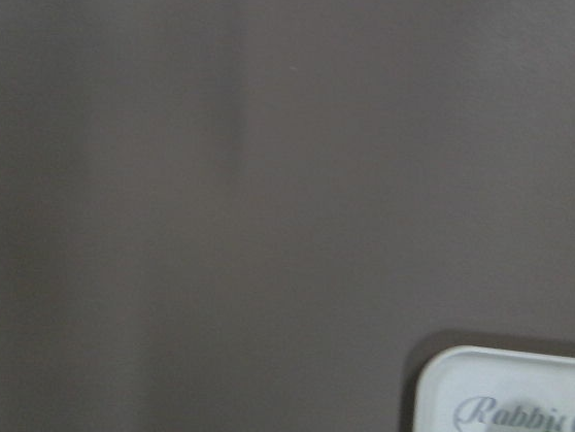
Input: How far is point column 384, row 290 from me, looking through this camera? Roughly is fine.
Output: 340 millimetres
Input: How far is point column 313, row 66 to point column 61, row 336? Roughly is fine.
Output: 266 millimetres
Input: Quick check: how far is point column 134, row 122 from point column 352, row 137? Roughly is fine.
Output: 156 millimetres
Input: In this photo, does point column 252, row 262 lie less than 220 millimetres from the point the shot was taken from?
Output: No
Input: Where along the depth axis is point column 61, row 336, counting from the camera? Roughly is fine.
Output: 348 millimetres
